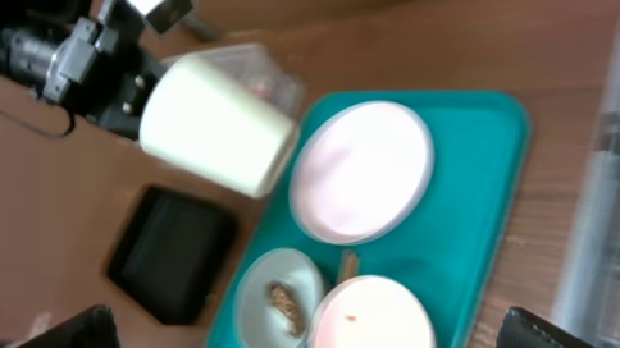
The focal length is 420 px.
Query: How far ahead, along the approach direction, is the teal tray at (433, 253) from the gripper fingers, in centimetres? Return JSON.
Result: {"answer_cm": 27.3}
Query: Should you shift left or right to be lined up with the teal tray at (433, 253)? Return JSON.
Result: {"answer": "right"}
